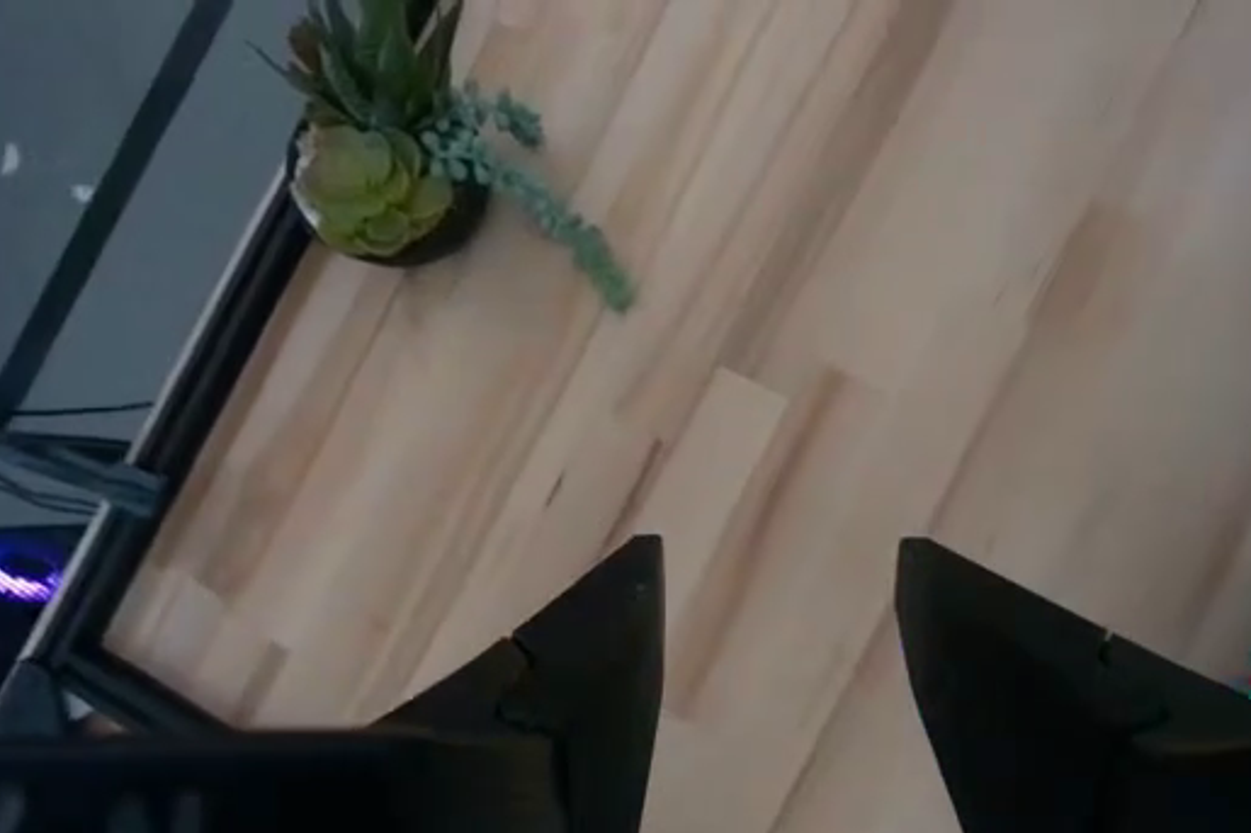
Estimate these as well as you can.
Operator: Could you tell me the width of the leafy plant located at (372, 197)? Give it in m. No need to be exact. Use a full sentence.
Robot: The width of the leafy plant located at (372, 197) is 0.08m.
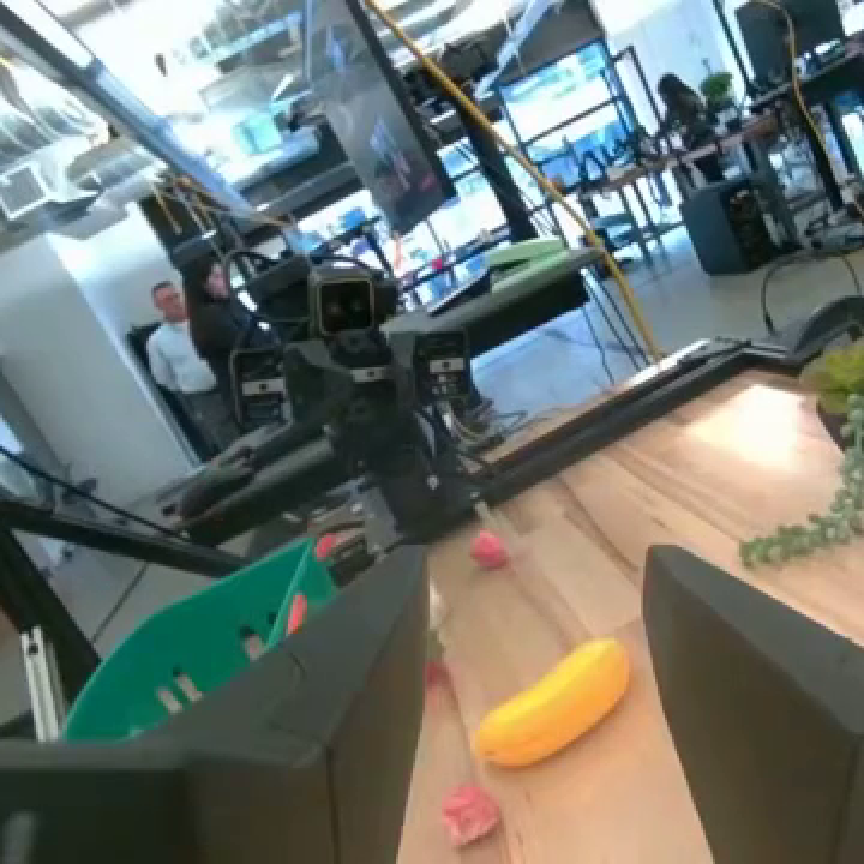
Operator: Could you tell me the width of the banana located at (558, 709)? Give it in m. No need to be exact. Use a full sentence.
Robot: The width of the banana located at (558, 709) is 0.03m.
